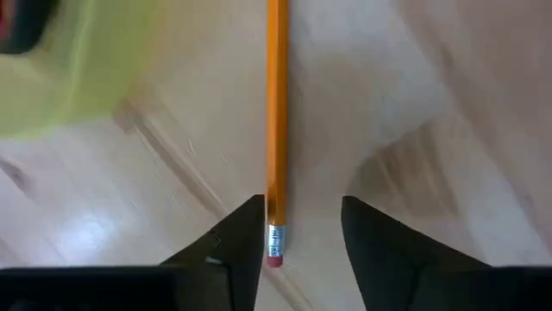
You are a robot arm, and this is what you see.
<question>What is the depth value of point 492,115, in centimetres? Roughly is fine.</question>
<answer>10cm</answer>
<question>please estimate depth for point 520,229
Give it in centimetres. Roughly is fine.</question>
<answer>11cm</answer>
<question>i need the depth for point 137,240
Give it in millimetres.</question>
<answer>133mm</answer>
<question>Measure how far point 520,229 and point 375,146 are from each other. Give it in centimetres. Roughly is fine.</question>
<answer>6cm</answer>
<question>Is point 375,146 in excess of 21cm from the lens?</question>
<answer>nope</answer>
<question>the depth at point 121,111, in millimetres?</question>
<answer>118mm</answer>
